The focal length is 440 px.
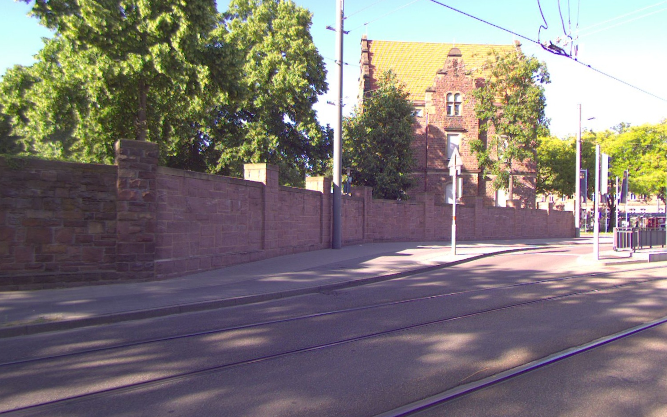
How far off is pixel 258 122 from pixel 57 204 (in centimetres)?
2433

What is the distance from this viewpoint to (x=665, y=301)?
26.1ft

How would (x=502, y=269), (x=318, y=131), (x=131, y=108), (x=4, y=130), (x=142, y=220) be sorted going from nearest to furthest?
(x=142, y=220) → (x=502, y=269) → (x=131, y=108) → (x=318, y=131) → (x=4, y=130)

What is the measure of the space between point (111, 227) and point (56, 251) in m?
1.01

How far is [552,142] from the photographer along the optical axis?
6107 cm

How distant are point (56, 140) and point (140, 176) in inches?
356

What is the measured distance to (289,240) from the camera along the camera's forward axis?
14.6 m

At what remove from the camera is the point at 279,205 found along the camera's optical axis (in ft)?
45.7

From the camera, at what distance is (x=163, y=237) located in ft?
31.0

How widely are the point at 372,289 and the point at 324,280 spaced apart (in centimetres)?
114

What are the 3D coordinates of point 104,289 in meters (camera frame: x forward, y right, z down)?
(7.95, -4.12, 1.40)

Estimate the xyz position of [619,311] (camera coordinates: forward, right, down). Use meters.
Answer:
(7.07, 4.69, 1.62)

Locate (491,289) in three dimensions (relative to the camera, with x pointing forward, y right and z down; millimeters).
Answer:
(9329, 3409, 1667)

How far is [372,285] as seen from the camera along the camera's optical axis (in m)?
9.47

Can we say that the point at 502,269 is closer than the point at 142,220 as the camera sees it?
No

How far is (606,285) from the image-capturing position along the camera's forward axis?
383 inches

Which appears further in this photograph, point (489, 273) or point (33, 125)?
point (33, 125)

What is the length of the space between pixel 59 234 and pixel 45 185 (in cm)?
92

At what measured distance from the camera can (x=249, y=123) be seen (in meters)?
32.1

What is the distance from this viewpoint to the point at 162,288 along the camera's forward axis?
8089mm

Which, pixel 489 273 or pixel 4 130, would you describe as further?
pixel 4 130

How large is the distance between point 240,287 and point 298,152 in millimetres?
27237

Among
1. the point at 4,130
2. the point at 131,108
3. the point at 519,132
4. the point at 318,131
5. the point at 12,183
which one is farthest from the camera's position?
the point at 4,130
